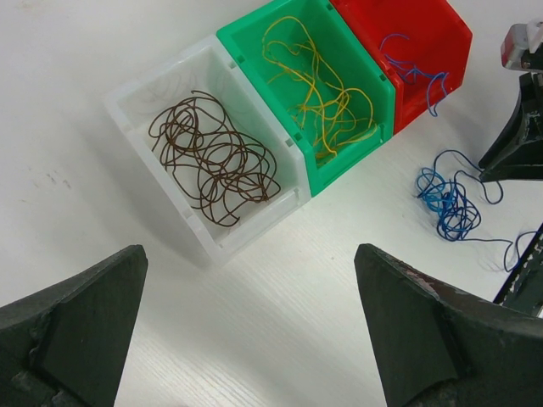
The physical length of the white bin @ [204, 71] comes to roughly 0.182 meters.
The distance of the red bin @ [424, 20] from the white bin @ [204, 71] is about 0.260 meters.
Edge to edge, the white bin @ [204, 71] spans 0.119 meters.
